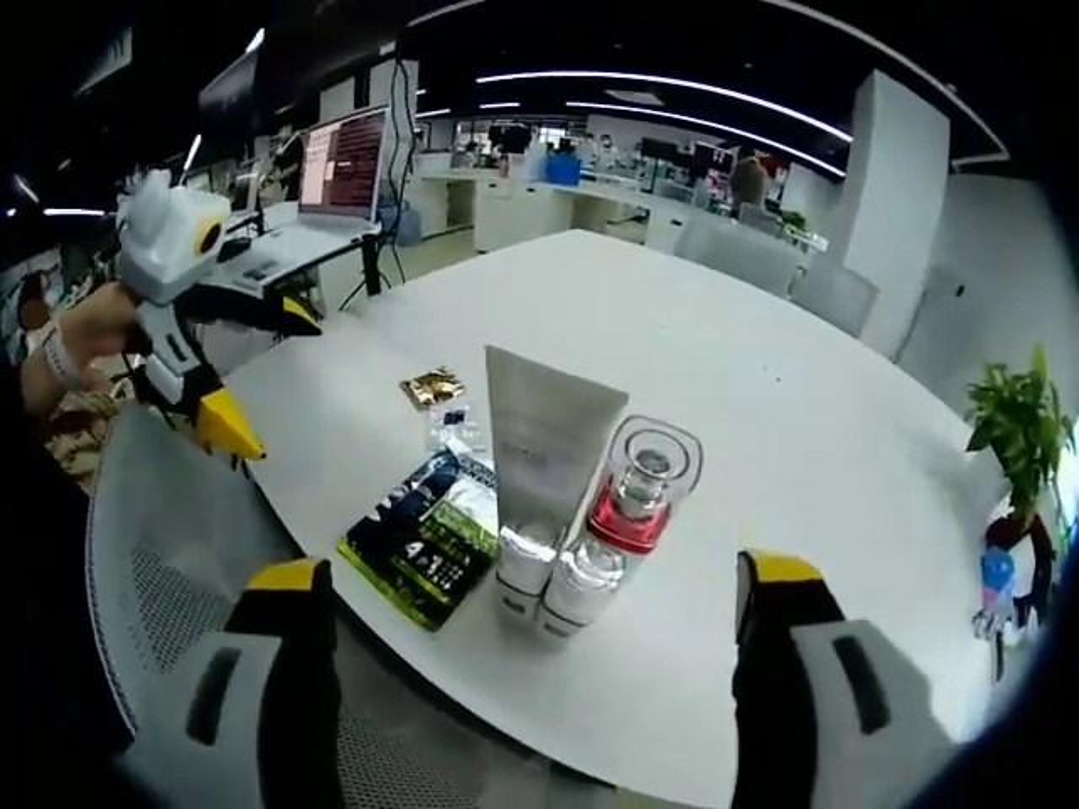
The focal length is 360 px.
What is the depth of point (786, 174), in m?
3.158
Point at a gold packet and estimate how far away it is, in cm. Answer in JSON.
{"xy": [435, 386], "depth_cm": 41.3}
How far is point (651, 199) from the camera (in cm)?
231.3
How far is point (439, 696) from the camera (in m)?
0.173
